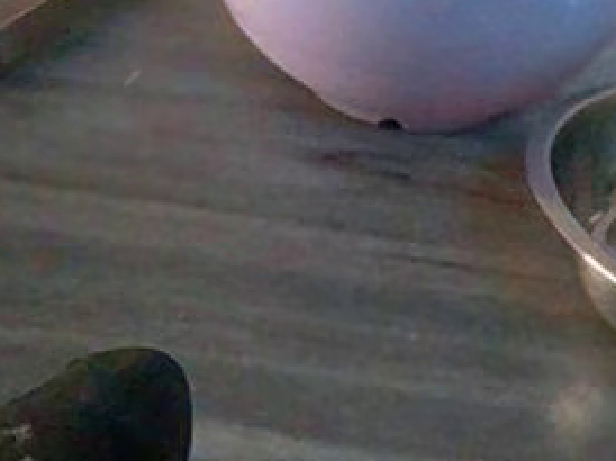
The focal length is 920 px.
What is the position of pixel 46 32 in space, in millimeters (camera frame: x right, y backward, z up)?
(-80, -308, 61)

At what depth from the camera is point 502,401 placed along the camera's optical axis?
18.1cm

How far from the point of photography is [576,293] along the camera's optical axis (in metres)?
0.21

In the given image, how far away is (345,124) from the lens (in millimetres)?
280

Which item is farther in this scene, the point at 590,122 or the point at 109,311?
the point at 590,122

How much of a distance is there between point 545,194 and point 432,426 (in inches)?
2.29

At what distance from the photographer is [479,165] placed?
26.2 cm

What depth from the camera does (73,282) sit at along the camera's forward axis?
208mm

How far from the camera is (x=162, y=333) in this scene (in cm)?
19.4

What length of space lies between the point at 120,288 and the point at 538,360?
9.3cm

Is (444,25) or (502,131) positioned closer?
(444,25)

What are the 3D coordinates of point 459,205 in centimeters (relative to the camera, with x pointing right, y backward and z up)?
(4.1, -24.3, 0.6)

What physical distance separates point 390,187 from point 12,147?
101 mm

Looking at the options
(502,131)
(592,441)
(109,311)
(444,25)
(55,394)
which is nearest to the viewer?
(55,394)

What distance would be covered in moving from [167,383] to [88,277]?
115 mm

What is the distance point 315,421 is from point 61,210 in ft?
0.31

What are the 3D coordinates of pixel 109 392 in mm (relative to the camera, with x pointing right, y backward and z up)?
(-18, -87, -15)

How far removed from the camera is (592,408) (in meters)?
0.18

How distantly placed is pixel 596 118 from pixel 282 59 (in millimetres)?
89

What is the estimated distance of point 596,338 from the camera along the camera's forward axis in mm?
198

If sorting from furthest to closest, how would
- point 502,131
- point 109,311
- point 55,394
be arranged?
point 502,131
point 109,311
point 55,394

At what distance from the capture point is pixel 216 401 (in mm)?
178

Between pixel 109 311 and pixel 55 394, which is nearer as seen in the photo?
pixel 55 394
